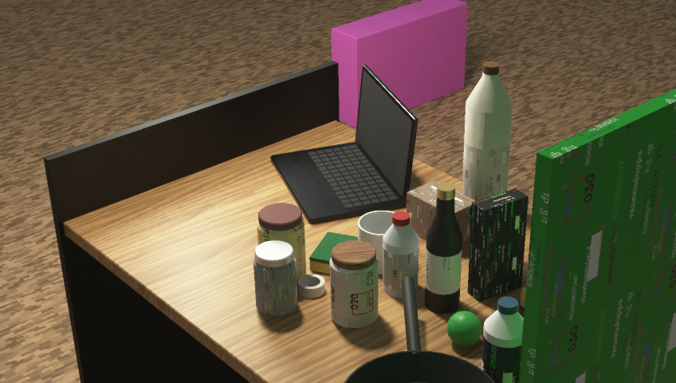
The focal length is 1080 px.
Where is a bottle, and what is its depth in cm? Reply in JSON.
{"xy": [443, 255], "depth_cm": 179.1}
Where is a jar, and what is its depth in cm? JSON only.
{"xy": [275, 278], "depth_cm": 180.5}
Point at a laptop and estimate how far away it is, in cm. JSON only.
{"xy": [358, 163], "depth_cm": 232.0}
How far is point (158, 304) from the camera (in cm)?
191.7
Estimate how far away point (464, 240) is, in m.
2.032
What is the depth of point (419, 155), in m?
3.870
